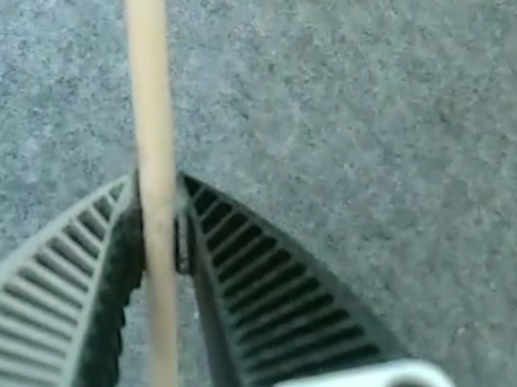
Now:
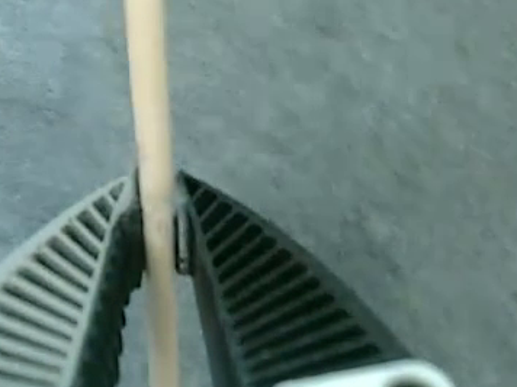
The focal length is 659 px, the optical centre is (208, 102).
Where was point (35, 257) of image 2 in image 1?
on the gripper
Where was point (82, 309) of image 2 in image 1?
on the gripper
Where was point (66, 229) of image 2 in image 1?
on the gripper
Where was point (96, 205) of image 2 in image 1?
on the gripper
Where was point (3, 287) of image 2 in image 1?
on the gripper
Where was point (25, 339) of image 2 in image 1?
on the gripper
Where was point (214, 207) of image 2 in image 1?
on the gripper
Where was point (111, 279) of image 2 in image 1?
on the gripper
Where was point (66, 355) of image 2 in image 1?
on the gripper
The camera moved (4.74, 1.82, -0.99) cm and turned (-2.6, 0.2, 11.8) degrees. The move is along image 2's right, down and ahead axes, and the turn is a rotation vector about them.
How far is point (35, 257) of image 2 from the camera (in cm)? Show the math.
Same point in image 1: it moves with the camera, so can't triangulate
Estimated depth ≈ 10.3 cm
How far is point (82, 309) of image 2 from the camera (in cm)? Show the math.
Same point in image 1: it moves with the camera, so can't triangulate
Estimated depth ≈ 9.5 cm
